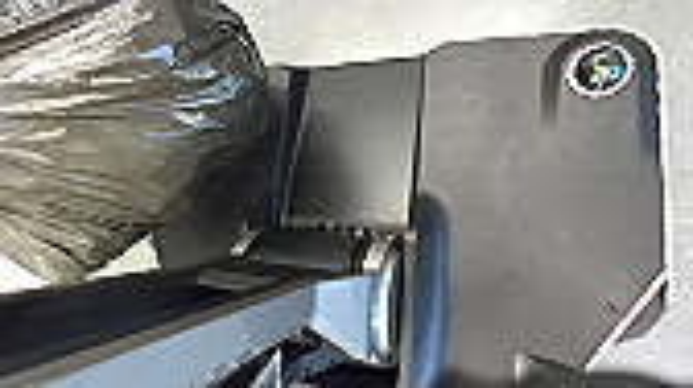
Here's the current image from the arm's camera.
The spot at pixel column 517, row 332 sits 36.0 cm from the camera.
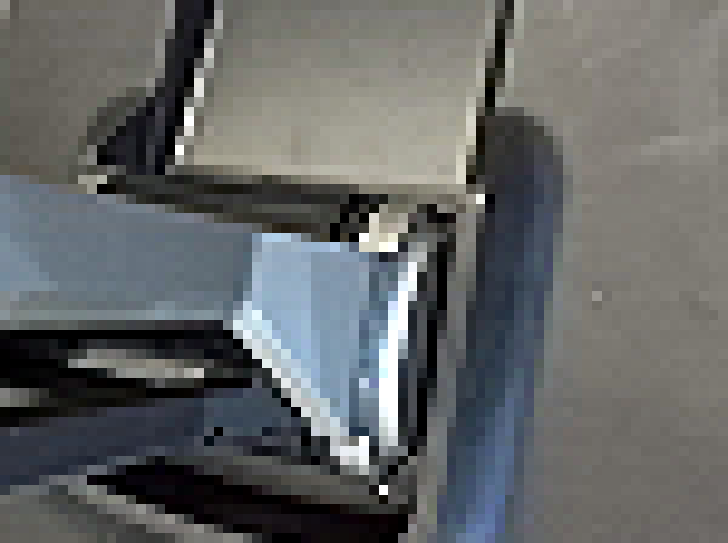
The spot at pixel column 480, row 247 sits 38.6 cm from the camera.
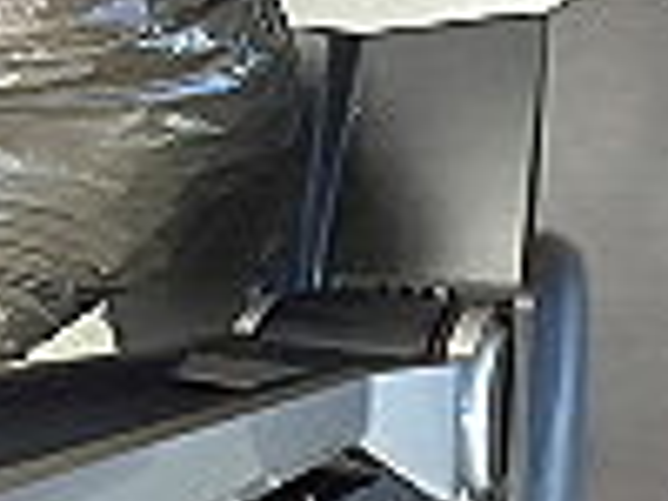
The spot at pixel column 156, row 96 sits 33.2 cm from the camera.
